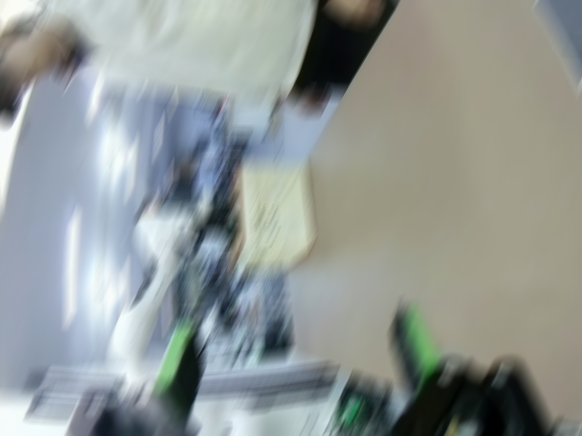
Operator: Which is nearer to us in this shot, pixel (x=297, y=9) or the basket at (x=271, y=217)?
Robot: Pixel (x=297, y=9)
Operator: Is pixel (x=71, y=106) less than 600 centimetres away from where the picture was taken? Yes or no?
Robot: Yes
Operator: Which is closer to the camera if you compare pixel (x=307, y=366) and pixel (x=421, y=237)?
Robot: Pixel (x=421, y=237)
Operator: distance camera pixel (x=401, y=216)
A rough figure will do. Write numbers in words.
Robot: Fifty-six centimetres
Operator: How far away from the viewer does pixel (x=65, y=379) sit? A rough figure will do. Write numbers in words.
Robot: One hundred fifty-four centimetres
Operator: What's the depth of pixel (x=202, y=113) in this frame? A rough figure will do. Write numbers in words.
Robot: Five hundred thirty-one centimetres
